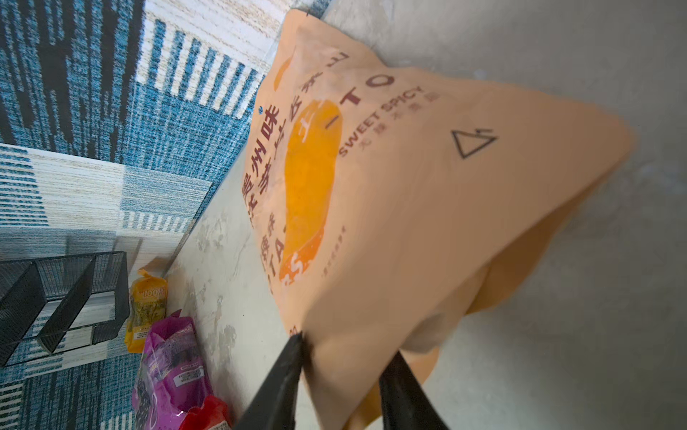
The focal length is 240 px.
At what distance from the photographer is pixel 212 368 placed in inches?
12.61

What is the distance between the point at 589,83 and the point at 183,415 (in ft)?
1.401

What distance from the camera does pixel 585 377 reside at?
77 millimetres

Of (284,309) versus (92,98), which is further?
(92,98)

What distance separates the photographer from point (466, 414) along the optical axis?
0.332ft

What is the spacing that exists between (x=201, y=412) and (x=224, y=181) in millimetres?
249

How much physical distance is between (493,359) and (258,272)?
207 millimetres

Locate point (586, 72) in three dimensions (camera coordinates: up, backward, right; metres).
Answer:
(0.045, -0.082, 0.084)

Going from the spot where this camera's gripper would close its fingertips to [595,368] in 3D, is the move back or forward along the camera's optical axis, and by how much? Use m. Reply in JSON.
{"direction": "back", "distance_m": 0.018}

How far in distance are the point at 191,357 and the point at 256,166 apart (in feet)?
0.963

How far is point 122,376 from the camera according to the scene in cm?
69.5

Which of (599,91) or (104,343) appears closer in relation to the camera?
(599,91)

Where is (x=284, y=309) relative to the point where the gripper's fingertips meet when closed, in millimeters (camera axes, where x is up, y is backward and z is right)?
(10, -14, -23)

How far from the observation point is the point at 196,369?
33.1cm

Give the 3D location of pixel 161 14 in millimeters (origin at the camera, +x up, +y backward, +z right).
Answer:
(153, -199, -147)

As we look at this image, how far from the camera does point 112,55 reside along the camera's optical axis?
21.6 centimetres

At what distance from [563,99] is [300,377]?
0.130 m

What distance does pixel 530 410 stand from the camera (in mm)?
86

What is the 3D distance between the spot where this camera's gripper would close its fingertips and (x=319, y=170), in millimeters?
68

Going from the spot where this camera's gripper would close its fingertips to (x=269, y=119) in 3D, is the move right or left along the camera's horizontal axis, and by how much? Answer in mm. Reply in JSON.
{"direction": "left", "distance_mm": 58}

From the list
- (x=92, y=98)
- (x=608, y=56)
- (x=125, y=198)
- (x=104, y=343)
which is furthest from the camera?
(x=104, y=343)

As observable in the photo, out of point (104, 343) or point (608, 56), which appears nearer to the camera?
point (608, 56)

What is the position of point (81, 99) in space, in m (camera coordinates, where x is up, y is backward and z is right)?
(0.106, -0.243, -0.261)

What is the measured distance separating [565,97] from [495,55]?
3.3cm

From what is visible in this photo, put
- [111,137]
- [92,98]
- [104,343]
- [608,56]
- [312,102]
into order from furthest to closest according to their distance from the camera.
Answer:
[104,343], [111,137], [92,98], [312,102], [608,56]

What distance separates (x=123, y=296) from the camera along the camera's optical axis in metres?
0.459

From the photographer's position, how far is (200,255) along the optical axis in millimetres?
397
